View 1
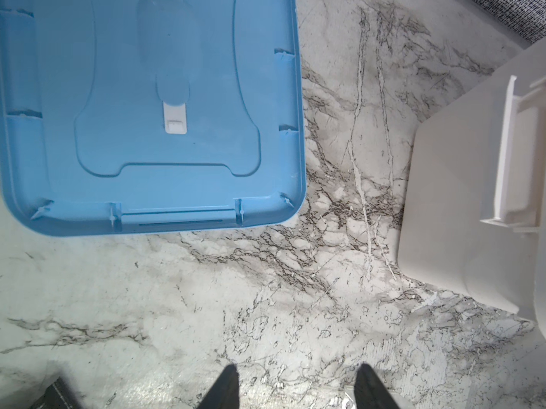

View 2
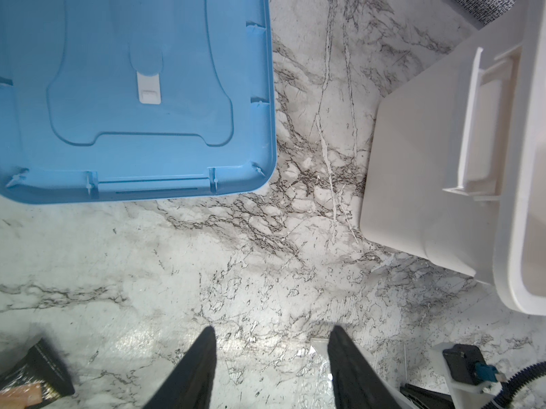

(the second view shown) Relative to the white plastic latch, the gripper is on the right.
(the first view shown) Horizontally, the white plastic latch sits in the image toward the left.
